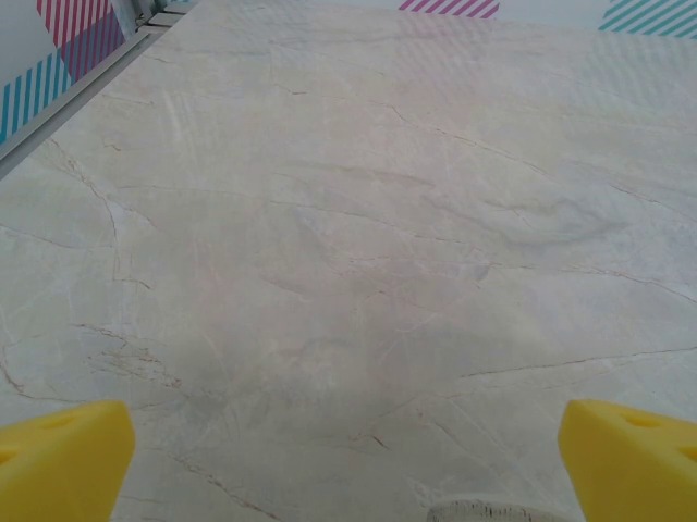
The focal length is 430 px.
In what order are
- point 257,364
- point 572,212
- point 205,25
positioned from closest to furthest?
point 257,364 < point 572,212 < point 205,25

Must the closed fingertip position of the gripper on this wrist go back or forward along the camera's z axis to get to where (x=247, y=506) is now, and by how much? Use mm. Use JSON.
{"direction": "forward", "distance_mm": 40}

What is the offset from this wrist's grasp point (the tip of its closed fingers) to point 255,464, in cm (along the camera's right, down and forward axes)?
(-2.9, 3.2, 4.8)

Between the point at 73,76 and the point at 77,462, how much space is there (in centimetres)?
40.2

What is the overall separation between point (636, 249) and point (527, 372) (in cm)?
9.4

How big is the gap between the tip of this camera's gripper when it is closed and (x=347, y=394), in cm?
6.4

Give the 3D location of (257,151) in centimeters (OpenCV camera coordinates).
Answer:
(-4.9, -6.4, 24.6)

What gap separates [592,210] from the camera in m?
0.22

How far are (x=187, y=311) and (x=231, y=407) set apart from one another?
0.155 ft

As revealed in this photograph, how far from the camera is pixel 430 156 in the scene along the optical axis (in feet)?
0.81

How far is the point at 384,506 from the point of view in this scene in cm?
13.3

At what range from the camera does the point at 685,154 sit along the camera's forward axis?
0.816 feet

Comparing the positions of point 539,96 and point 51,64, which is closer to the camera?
point 539,96

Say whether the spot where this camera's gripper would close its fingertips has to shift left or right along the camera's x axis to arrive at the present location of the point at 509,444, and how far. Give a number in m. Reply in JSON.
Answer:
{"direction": "right", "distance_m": 0.056}

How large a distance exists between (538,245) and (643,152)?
0.11 meters

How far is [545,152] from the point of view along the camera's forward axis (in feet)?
0.82

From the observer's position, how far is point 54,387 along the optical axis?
15.6cm

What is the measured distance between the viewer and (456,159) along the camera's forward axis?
0.24 m

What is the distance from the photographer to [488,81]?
0.986ft

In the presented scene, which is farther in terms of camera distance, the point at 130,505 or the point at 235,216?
the point at 235,216

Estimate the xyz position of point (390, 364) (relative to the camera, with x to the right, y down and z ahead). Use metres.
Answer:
(0.018, 0.039, 0.163)

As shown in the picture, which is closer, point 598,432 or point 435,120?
point 598,432

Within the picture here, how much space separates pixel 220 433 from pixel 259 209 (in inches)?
4.35

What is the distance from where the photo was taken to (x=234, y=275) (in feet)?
0.62

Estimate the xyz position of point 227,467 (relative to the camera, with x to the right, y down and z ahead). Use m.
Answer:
(-0.038, 0.068, 0.140)

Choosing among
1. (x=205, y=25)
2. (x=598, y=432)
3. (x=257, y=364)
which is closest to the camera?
(x=598, y=432)

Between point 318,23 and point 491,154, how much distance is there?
0.688ft
